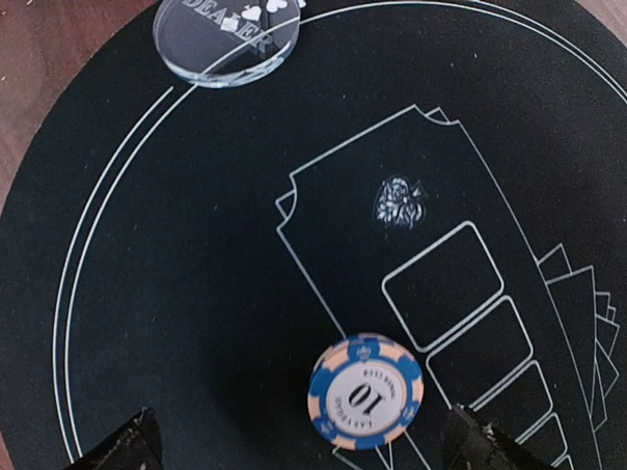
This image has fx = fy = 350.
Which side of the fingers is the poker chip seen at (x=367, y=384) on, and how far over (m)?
right 0.021
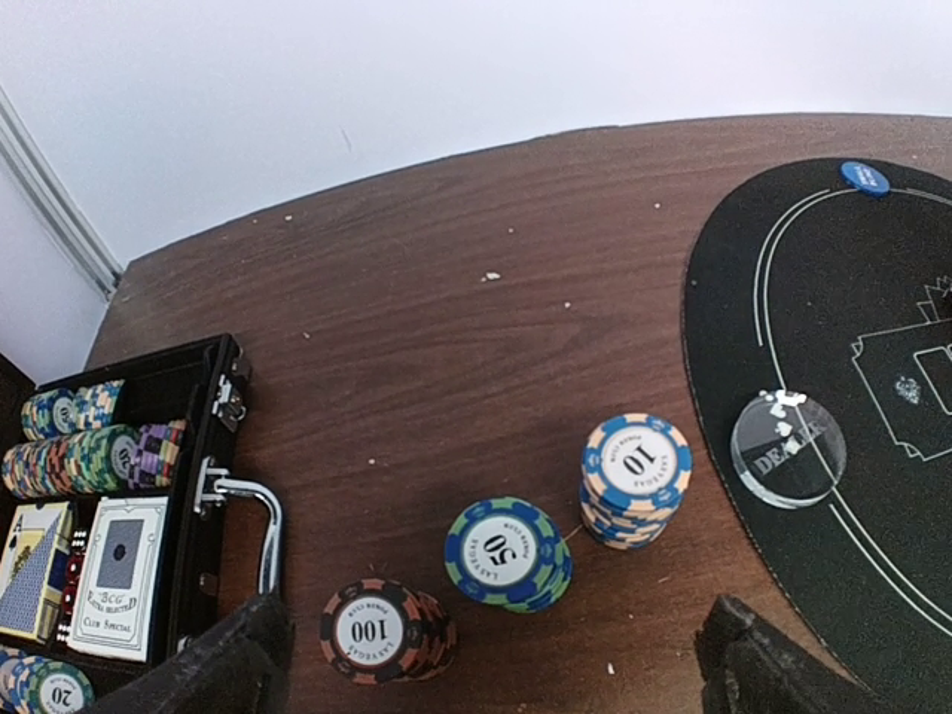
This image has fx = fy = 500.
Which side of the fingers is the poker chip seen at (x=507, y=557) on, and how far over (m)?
right 0.005
